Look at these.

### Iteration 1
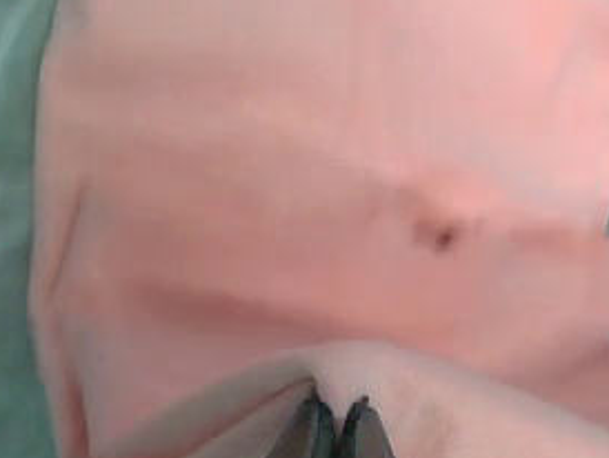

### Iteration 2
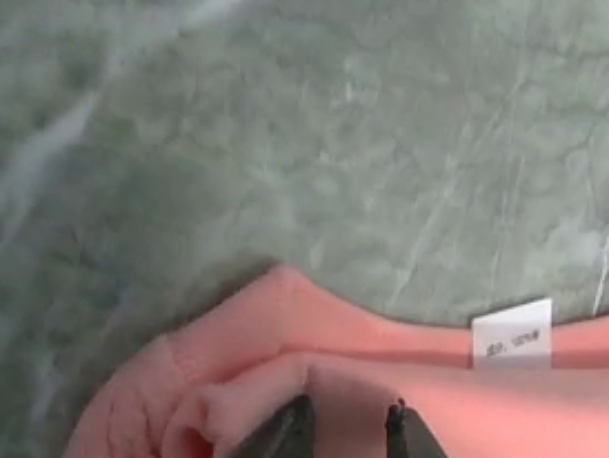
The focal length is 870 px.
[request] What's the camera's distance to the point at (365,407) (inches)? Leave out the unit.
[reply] 6.0
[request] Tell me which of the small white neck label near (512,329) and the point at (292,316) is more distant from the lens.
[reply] small white neck label near (512,329)
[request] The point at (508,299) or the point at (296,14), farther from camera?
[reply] point at (508,299)
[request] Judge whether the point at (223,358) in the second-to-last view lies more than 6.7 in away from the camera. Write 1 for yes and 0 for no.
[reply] 1
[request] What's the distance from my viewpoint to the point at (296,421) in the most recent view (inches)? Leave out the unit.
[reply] 5.1
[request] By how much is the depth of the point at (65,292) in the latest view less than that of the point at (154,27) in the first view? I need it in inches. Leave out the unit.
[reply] 4.0
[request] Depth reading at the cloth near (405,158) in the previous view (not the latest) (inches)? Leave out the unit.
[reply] 11.2
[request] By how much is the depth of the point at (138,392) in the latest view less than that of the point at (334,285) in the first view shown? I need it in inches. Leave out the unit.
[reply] 5.5
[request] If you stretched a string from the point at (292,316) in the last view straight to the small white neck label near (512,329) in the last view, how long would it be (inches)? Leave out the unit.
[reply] 2.4
